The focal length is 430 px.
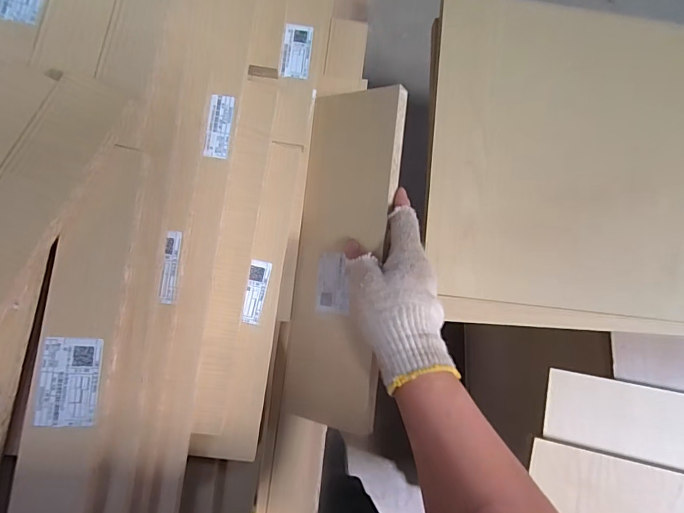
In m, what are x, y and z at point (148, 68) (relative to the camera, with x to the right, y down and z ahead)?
(-0.155, -0.150, 0.345)

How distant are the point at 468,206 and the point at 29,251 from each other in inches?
15.58

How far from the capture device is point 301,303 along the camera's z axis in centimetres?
45.0

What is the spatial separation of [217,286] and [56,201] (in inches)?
5.45

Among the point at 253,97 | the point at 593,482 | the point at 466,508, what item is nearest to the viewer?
the point at 466,508

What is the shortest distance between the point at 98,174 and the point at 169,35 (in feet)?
0.437

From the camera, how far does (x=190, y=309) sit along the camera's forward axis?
0.370m

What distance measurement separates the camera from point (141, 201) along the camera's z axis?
33.3 cm

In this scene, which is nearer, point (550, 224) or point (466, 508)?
point (466, 508)

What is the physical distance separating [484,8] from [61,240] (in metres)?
0.501

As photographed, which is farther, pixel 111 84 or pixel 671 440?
pixel 671 440

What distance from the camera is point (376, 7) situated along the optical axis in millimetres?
1170

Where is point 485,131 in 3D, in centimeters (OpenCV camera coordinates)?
(16.3, -14.2, 48.9)

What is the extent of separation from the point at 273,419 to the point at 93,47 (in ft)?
1.283

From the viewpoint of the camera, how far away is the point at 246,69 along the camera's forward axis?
0.413m

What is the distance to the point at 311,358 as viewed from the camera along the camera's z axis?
43.6 centimetres

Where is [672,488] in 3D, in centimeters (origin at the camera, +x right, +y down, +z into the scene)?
(36.8, 25.8, 47.7)

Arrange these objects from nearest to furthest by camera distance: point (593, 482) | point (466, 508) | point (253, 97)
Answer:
point (466, 508) < point (253, 97) < point (593, 482)

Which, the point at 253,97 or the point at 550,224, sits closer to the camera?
the point at 253,97

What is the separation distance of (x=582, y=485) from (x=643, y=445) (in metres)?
0.100

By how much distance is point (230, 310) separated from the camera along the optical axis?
15.52 inches

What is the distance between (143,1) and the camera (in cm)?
35.0

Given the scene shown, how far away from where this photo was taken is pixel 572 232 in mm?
485
